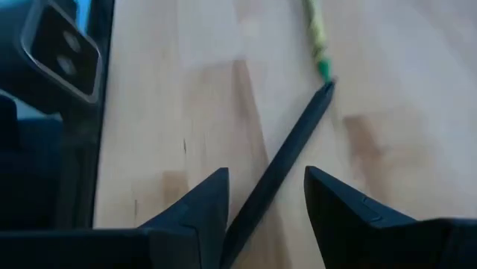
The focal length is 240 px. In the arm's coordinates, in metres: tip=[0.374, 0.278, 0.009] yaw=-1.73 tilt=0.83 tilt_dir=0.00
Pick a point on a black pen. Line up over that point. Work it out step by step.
Black pen: at (287, 160)
Spot straight below the gripper: (267, 185)
Offset right in the picture ≈ 0.011 m
Offset up in the picture ≈ 0.013 m
Picture right, in the arm's axes = (cos(yaw), sin(yaw)) = (cos(-1.73), sin(-1.73)) = (-0.159, -0.987)
Picture up, in the arm's axes = (-sin(yaw), cos(yaw)) = (0.987, -0.159)
Move = offset right × picture right + offset up × picture up = 0.011 × (-0.159, -0.987) + 0.013 × (0.987, -0.159) = (0.011, -0.013) m
Target = tip + move = (0.374, 0.278) + (0.011, -0.013) = (0.385, 0.265) m
Length of the move = √(0.011² + (-0.013)²) = 0.017 m
Lined up before the move (within 0.02 m)? 0.017 < 0.02, so yes
